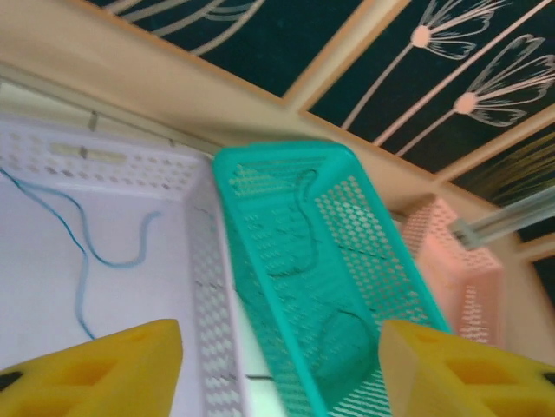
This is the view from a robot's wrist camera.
Input: Tell me how far the end effector's fingertips are from the teal basket at column 324, row 269.
Output: approx. 443mm
